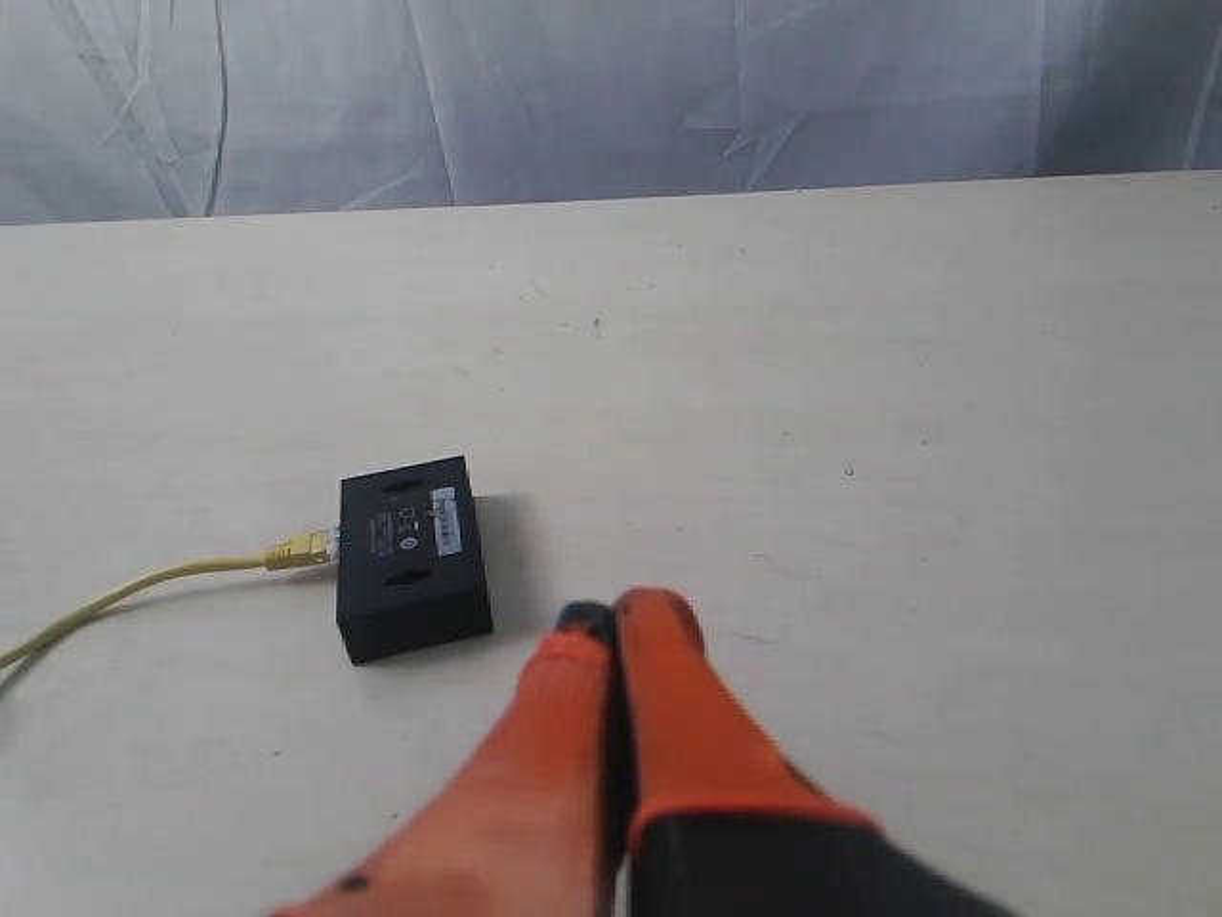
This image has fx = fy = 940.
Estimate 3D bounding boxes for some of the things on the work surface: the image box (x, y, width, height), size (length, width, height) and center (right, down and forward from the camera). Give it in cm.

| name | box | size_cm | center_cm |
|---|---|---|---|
| black rectangular box | [336, 457, 157, 206] | [8.1, 5.3, 2.5] | [-7.8, 4.0, 37.6] |

